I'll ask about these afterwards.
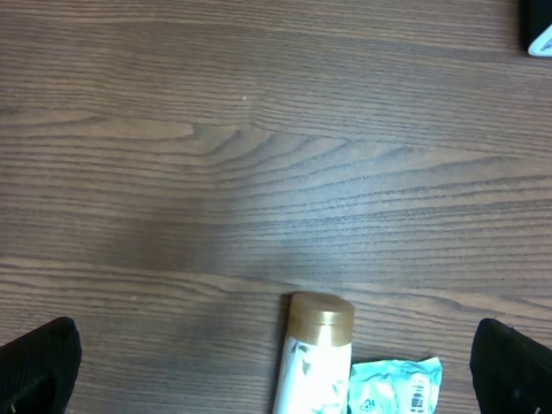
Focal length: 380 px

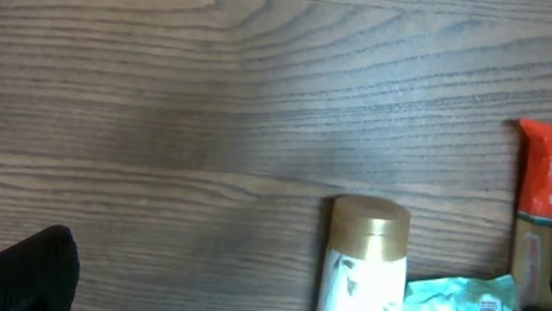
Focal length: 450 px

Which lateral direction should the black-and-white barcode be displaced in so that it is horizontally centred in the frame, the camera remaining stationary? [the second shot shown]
left
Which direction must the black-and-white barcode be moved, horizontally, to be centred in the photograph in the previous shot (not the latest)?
left
